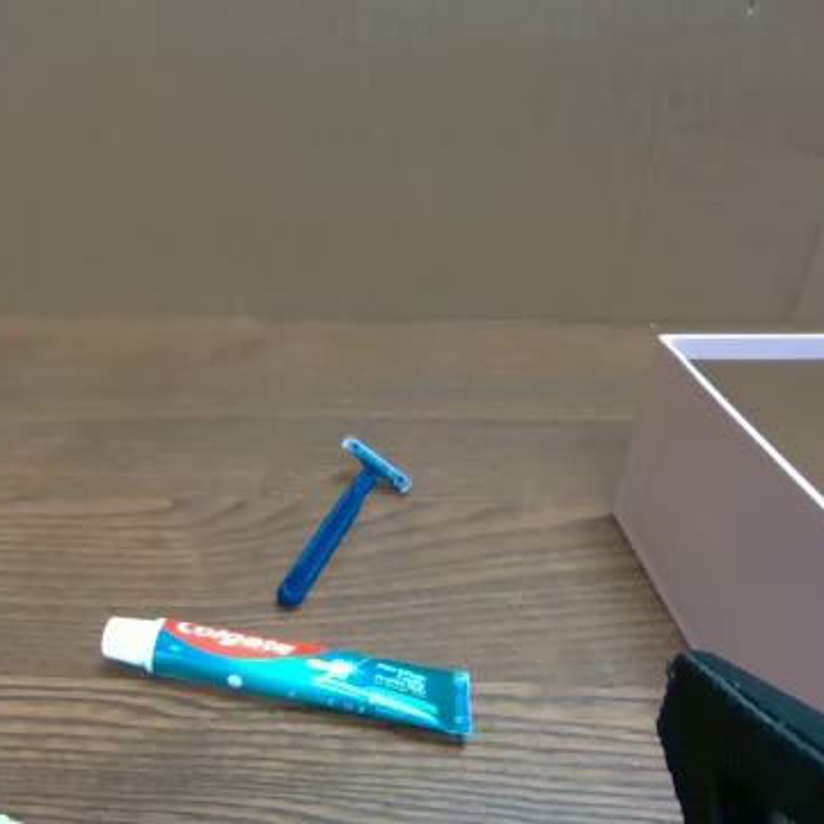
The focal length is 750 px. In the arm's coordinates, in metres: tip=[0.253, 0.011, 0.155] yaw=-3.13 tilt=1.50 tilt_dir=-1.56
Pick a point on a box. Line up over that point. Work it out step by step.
Box: pixel (822, 511)
Going straight down, the gripper lands: below the image
Gap right in the image ≈ 0.161 m
Gap up in the image ≈ 0.117 m
Image right, in the arm's axes = (cos(yaw), sin(yaw)) = (cos(-3.13), sin(-3.13)) = (-1.000, -0.012)
Image up, in the arm's axes = (-sin(yaw), cos(yaw)) = (0.012, -1.000)
Move = gap right · image right + gap up · image up = 0.161 · (-1.000, -0.012) + 0.117 · (0.012, -1.000) = (-0.160, -0.119) m
New position = tip + move = (0.253, 0.011) + (-0.160, -0.119) = (0.093, -0.108) m
Distance to move = √((-0.160)² + (-0.119)²) = 0.199 m
Lined up before moving (within 0.02 m)? 0.199 ≥ 0.02, so no
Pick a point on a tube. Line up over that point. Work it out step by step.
Tube: pixel (335, 678)
Going straight down, the gripper lands: below the image
Gap right in the image ≈ 0.013 m
Gap up in the image ≈ 0.127 m
Image right, in the arm's axes = (cos(yaw), sin(yaw)) = (cos(-3.13), sin(-3.13)) = (-1.000, -0.012)
Image up, in the arm's axes = (-sin(yaw), cos(yaw)) = (0.012, -1.000)
Move = gap right · image right + gap up · image up = 0.013 · (-1.000, -0.012) + 0.127 · (0.012, -1.000) = (-0.011, -0.127) m
New position = tip + move = (0.253, 0.011) + (-0.011, -0.127) = (0.242, -0.116) m
Distance to move = √((-0.011)² + (-0.127)²) = 0.127 m
Lined up before moving (within 0.02 m)? 0.127 ≥ 0.02, so no
